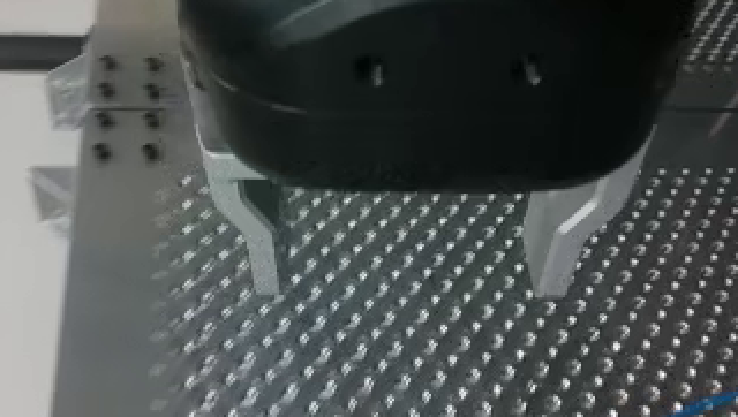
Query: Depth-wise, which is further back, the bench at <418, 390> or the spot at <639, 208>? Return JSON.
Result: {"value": "spot at <639, 208>"}
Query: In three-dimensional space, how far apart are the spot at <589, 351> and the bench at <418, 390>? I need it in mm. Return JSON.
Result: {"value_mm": 107}
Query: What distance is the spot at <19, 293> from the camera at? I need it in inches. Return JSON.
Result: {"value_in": 15.5}
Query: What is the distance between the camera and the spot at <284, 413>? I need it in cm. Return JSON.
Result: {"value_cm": 34.4}
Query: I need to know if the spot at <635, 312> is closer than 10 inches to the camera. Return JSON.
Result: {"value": false}
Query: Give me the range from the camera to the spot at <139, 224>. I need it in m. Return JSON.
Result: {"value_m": 0.410}
